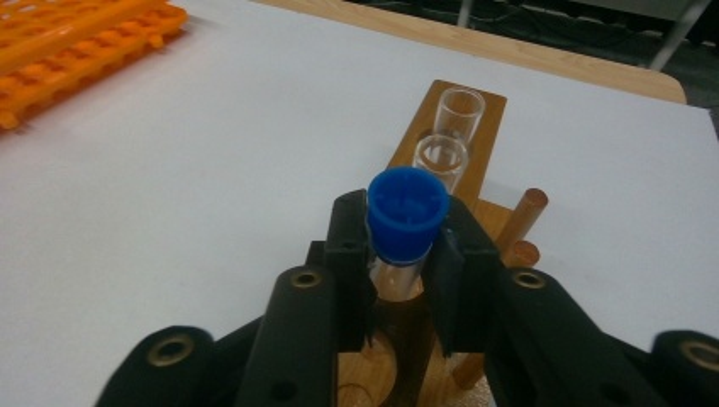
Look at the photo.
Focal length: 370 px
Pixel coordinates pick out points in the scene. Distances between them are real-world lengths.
Estimate the distance that separates the spot at (468, 150) and the spot at (212, 24).
0.360 m

What's the camera depth reading for the spot at (611, 177)?
0.254 m

What's the as-the-crow-flies distance from the spot at (492, 89) to the spot at (33, 304)?
0.347 m

Is it the spot at (212, 24) or the spot at (604, 263) that's closer to the camera?
the spot at (604, 263)

How far back from the lens is the spot at (701, 82)?
1.468 m

Answer this for the image: the spot at (492, 89) closer to the camera than the spot at (468, 150)? True or false?
false

Estimate the camera's range to the spot at (33, 304).
0.187 m

